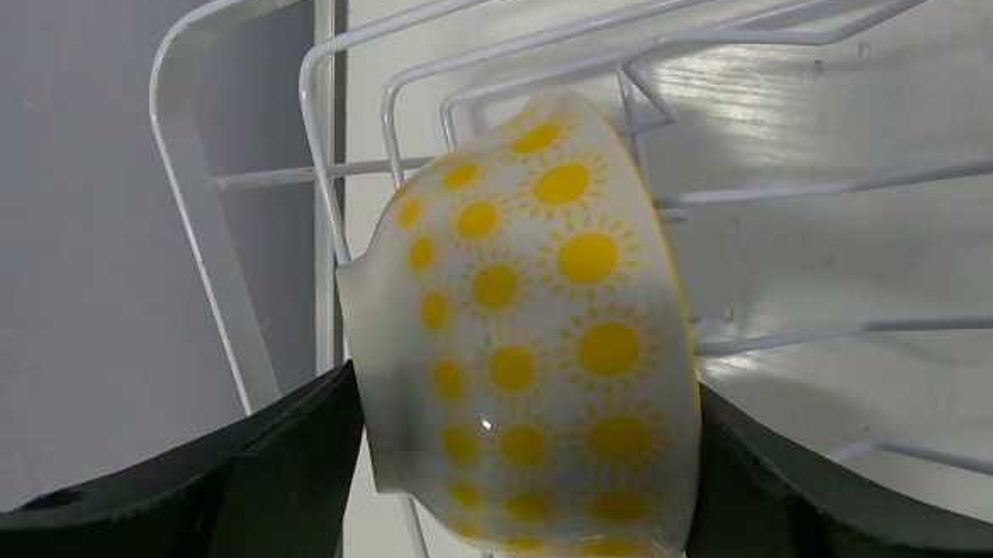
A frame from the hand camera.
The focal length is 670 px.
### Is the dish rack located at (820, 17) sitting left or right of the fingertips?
Right

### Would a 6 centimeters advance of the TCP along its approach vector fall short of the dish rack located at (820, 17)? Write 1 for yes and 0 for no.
1

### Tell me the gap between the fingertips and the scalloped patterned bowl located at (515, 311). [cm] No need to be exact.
4 centimeters

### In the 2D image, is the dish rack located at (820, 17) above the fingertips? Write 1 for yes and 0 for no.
1

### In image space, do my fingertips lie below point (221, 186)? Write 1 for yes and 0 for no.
1

